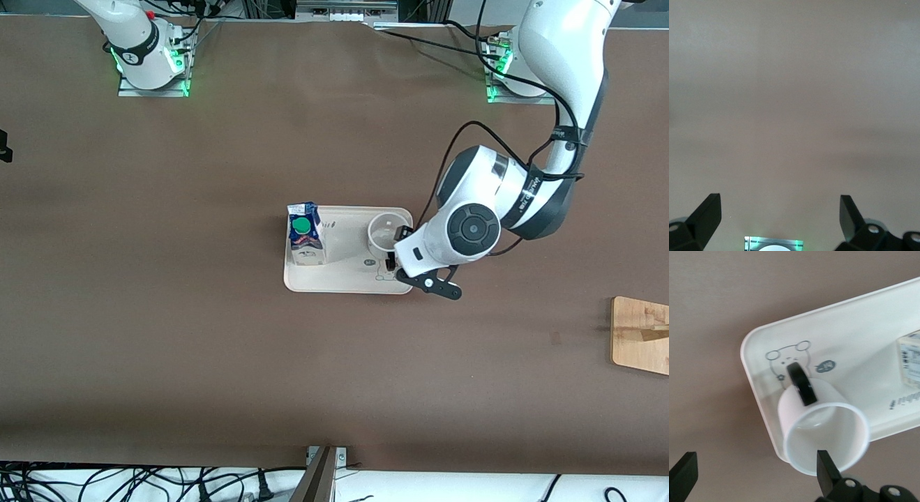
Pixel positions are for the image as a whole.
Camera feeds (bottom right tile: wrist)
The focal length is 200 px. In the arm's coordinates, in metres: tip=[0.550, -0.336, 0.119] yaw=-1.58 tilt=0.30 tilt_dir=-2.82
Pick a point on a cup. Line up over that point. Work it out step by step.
Cup: pixel (821, 423)
Where the gripper would land: (754, 392)
Error right in the image: about 0.101 m
Error up in the image: about -0.061 m
Image right, in the arm's axes = (cos(yaw), sin(yaw)) = (cos(-1.58), sin(-1.58)) = (-0.009, -1.000)
Image up, in the arm's axes = (-sin(yaw), cos(yaw)) = (1.000, -0.009)
Move = error right * image right + error up * image up = 0.101 * (-0.009, -1.000) + (-0.061) * (1.000, -0.009) = (-0.062, -0.100) m
Goal = tip + move = (0.550, -0.336) + (-0.062, -0.100) = (0.488, -0.436) m
Length of the move = sqrt((-0.062)^2 + (-0.100)^2) = 0.118 m
Lined up to begin with (within 0.02 m)? 0.118 >= 0.02, so no
